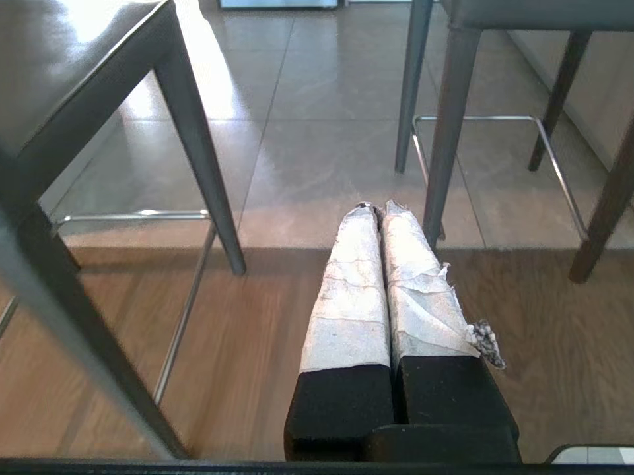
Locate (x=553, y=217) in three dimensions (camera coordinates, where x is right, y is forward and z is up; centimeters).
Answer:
(61.8, 108.9, 5.3)

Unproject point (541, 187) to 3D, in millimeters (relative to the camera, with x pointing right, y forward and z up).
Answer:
(635, 1178, 143)

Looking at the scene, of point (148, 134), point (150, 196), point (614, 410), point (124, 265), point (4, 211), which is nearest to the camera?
point (4, 211)

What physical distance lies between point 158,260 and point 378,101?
973 mm

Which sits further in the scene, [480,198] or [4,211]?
[480,198]

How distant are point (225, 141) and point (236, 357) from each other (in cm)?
80.4

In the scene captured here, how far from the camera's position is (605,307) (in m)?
0.883

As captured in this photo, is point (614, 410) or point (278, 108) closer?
point (614, 410)

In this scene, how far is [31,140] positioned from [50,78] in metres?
0.100

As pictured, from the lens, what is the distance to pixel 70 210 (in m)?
1.197

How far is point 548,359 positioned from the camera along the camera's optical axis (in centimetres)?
80.9

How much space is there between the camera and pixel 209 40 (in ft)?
6.759

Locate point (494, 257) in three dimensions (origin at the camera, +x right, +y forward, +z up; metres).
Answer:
(0.425, 1.001, -0.048)

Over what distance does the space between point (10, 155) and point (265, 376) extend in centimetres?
60.8

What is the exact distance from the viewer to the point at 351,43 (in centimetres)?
197.0

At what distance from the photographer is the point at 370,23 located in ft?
7.012

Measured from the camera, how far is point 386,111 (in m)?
1.511

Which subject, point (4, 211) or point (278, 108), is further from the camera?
point (278, 108)

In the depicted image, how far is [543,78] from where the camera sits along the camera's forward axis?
5.182 feet

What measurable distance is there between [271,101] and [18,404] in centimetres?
120.0

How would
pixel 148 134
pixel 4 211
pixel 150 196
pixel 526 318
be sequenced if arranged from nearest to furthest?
pixel 4 211, pixel 526 318, pixel 150 196, pixel 148 134

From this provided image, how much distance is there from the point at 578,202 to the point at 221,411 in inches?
40.49

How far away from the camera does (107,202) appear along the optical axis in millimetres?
1212
